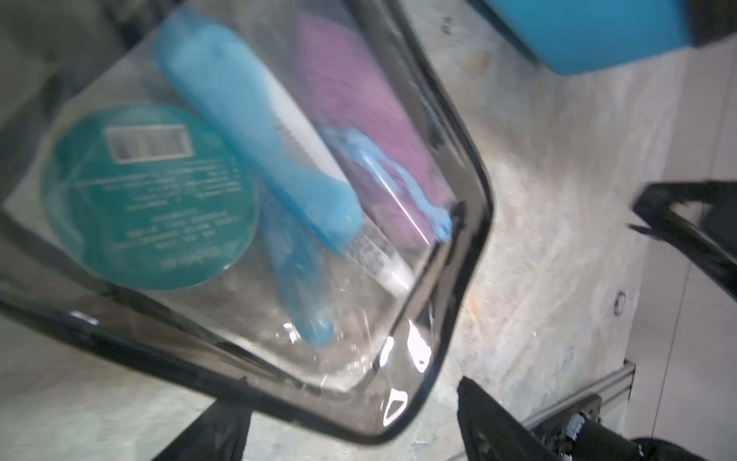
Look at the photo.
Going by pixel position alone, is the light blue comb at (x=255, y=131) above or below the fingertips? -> above
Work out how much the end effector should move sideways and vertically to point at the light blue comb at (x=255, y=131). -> 40 mm left / 78 mm up
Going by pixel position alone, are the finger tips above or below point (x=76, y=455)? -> above
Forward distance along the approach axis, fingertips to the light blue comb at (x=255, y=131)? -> 51 mm
